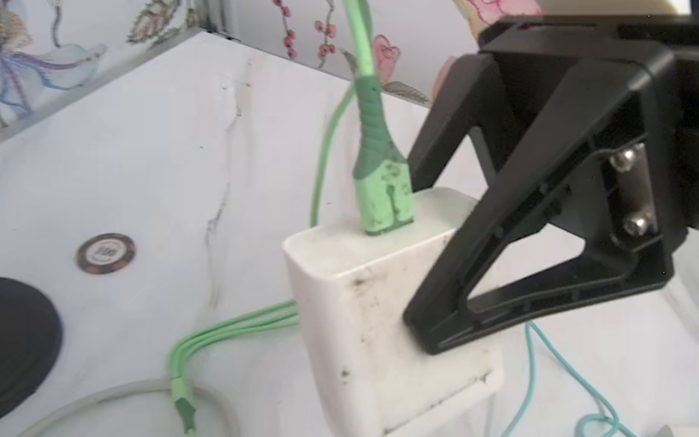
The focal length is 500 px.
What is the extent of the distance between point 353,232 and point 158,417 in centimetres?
27.2

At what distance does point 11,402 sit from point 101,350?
0.05 meters

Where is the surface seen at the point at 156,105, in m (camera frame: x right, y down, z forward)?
(-0.197, -0.112, 0.600)

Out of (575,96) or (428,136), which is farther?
(428,136)

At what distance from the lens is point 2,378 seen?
1.138ft

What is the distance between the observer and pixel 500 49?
0.484 feet

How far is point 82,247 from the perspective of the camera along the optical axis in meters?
0.45

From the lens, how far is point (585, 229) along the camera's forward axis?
130 mm

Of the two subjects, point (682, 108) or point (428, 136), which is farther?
point (428, 136)

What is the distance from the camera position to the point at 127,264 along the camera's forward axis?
0.44m

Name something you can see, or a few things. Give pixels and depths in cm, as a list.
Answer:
- white charger (362,303): 11.6 cm

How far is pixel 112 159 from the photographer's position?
1.735 feet

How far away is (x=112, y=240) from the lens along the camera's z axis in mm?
455

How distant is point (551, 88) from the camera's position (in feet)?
0.44

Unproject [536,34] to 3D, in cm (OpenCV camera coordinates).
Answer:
(5.6, -5.1, 14.4)

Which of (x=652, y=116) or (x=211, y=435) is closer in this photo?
(x=652, y=116)

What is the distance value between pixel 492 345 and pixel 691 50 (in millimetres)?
86

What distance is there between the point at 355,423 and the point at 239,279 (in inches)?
12.51
